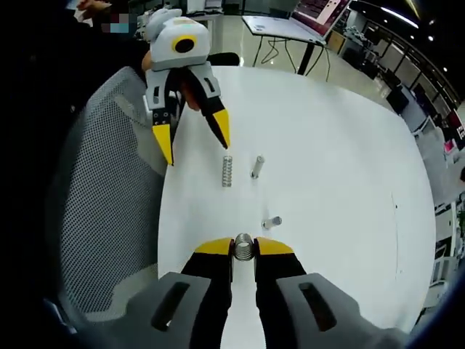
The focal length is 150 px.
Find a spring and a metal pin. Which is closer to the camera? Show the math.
Spring: at (227, 179), depth ≈ 25.9 cm
Metal pin: at (260, 160), depth ≈ 21.3 cm
Comparison: 21.3 < 25.9
Closer to the camera: metal pin
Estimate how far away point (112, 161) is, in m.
0.180
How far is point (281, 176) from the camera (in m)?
0.272
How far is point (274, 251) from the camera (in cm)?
8.4
